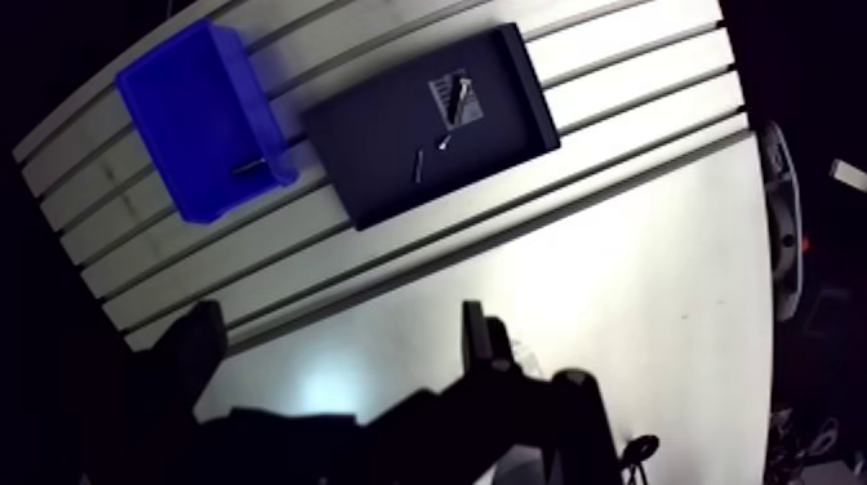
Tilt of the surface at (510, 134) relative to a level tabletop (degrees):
2
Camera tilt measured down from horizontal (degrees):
70
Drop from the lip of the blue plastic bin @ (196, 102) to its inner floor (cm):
7.5
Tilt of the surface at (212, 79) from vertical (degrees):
87
